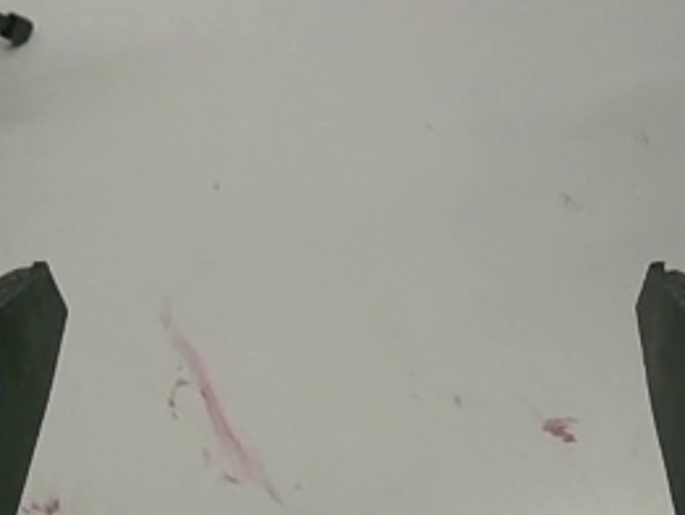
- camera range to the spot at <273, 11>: 65.2 cm.
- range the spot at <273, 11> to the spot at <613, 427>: 33.6 cm.
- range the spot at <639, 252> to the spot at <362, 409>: 19.3 cm.
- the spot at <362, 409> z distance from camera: 47.8 cm.
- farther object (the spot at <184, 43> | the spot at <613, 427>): The spot at <184, 43>.
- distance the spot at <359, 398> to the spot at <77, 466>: 12.7 cm.
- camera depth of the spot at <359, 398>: 48.0 cm.
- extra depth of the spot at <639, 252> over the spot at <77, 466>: 12.5 cm.
